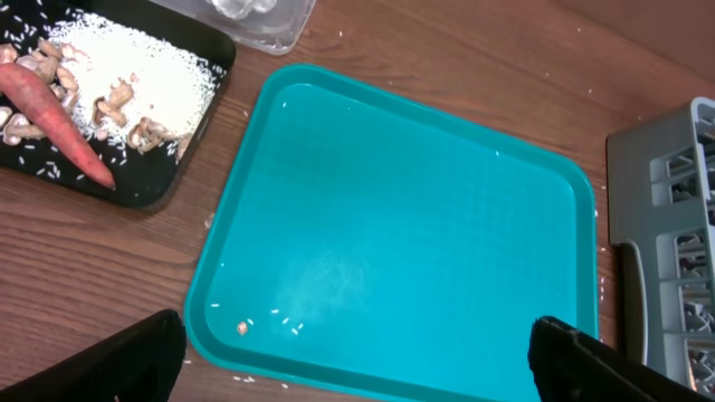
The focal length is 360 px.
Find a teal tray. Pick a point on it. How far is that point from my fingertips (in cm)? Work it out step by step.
Where the fingertips would meet: at (354, 330), depth ≈ 9.5 cm
Teal tray: at (403, 223), depth ≈ 37.5 cm
Forward = object depth - fingertip depth = 37.5 - 9.5 = 28.0 cm
Right of the fingertips ≈ 4.8 cm
Down from the fingertips ≈ -1.1 cm
Distance = √(forward² + right² + down²) = √(28.0² + 4.8² + (-1.1)²) = 28.4 cm
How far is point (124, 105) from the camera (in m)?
0.329
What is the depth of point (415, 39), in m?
0.457
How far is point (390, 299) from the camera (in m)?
0.348
